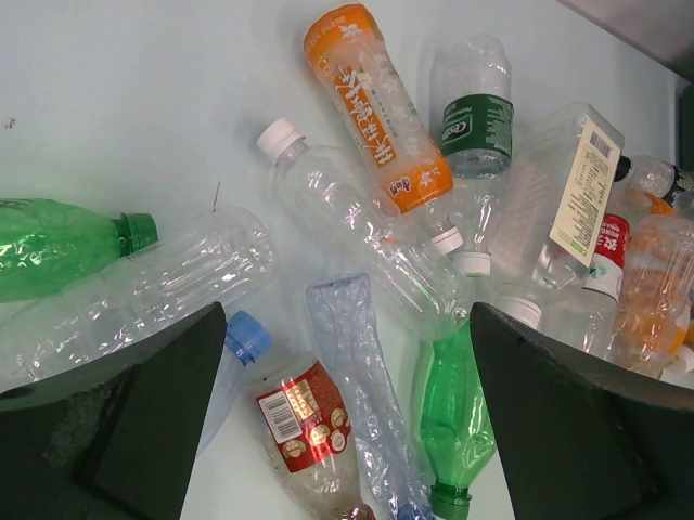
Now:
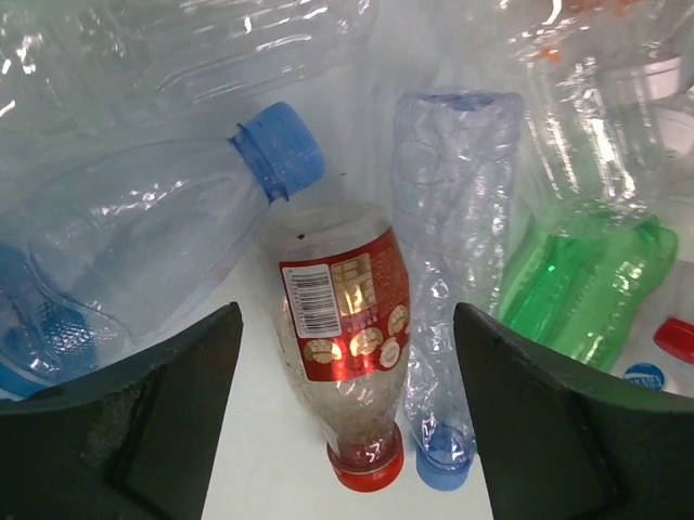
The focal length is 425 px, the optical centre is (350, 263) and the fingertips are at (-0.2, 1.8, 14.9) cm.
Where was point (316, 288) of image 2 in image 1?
[280, 407]
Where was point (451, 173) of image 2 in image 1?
[340, 323]
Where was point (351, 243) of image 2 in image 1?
[295, 375]
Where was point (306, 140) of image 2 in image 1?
[257, 326]
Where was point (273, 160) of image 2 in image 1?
[242, 342]
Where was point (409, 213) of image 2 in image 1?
[328, 352]
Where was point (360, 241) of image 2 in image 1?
[299, 372]
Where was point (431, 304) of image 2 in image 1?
[358, 404]
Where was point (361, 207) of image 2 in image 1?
[299, 355]
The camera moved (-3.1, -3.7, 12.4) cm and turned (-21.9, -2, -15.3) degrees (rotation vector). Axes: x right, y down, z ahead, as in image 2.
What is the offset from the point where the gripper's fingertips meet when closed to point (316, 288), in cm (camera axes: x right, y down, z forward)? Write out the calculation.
Same point in image 1: (280, 407)
Lens distortion: small
Corrected for the turn = (280, 407) rotated by (21.9, 2, 15.3) degrees = (285, 221)
Disparity in y = 221 - 288 = -67 px
Pixels from centre = 221 - 263 = -42 px
Depth = (focal length * move down - pixels from centre * move ahead) / disparity = (425 * (-3.7) - (-42) * 12.4) / (-67) = (-1572.5 - (-520.8)) / (-67) = -1051.7 / (-67) = 15.7 cm
Right of the camera = (x - centre x) * depth / focal length = (316 - 350) * 15.7 / 425 = -1.3 cm
Down from the camera = (y - centre y) * depth / focal length = (288 - 263) * 15.7 / 425 = 0.9 cm
From the fingertips = (right, down, depth) - fingertips = (-1.3, 0.9, 15.7) - (-0.2, 1.8, 14.9) = (-1.1, -0.9, 0.8) cm
Between the fingers? maybe
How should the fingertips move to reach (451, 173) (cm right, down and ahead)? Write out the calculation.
Same point in image 1: (340, 323)
Lens distortion: small
Corrected for the turn = (340, 323) rotated by (21.9, 2, 15.3) degrees = (361, 157)
Disparity in x = 361 - 451 = -90 px
Pixels from centre = 361 - 350 = 11 px
Depth = (focal length * move right - pixels from centre * move ahead) / disparity = (425 * (-3.1) - 11 * 12.4) / (-90) = (-1317.5 - 136.4) / (-90) = -1453.9 / (-90) = 16.2 cm
Right of the camera = (x - centre x) * depth / focal length = (451 - 350) * 16.2 / 425 = 3.8 cm
Down from the camera = (y - centre y) * depth / focal length = (173 - 263) * 16.2 / 425 = -3.4 cm
From the fingertips = (right, down, depth) - fingertips = (3.8, -3.4, 16.2) - (-0.2, 1.8, 14.9) = (4.0, -5.2, 1.3) cm
Between the fingers? no
